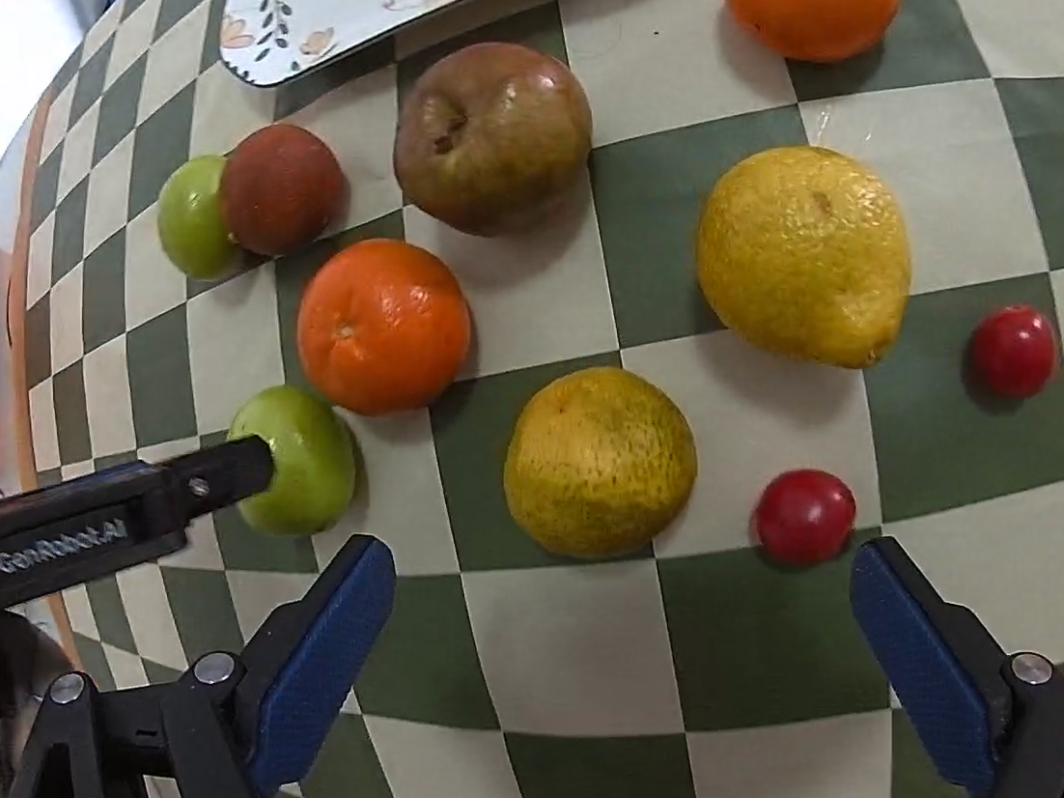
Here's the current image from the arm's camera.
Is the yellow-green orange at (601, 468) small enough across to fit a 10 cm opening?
Yes.
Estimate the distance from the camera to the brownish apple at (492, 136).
Roughly 15.7 cm.
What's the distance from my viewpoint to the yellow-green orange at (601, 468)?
Roughly 15.3 cm.
